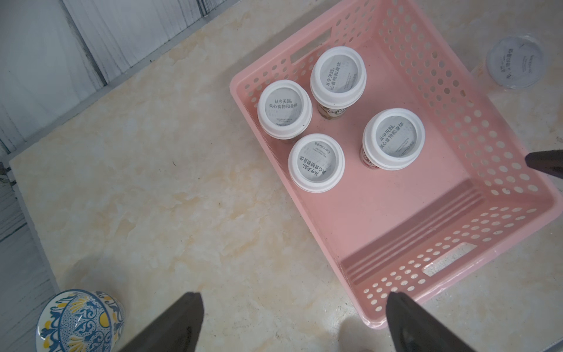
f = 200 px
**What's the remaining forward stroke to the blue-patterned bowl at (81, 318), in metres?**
0.131 metres forward.

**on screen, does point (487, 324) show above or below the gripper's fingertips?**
In the picture, point (487, 324) is below the gripper's fingertips.

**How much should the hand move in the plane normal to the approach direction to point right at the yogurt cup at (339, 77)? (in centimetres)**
To center the yogurt cup at (339, 77) on the tool axis, the gripper moves 6.6 centimetres to the right and 8.8 centimetres up.

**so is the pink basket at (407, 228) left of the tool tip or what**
no

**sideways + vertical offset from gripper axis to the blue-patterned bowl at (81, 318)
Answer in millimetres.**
Move 335 millimetres to the left and 238 millimetres down.

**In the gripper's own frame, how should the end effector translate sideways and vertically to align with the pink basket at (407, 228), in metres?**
Aligning the claw with the pink basket at (407, 228) in the gripper's own frame takes 0.181 metres to the right and 0.101 metres down.

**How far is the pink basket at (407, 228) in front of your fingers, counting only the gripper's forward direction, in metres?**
The pink basket at (407, 228): 0.174 metres.

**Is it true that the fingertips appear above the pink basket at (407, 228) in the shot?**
No.

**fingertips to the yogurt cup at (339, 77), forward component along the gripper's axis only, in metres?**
Approximately 0.215 metres.

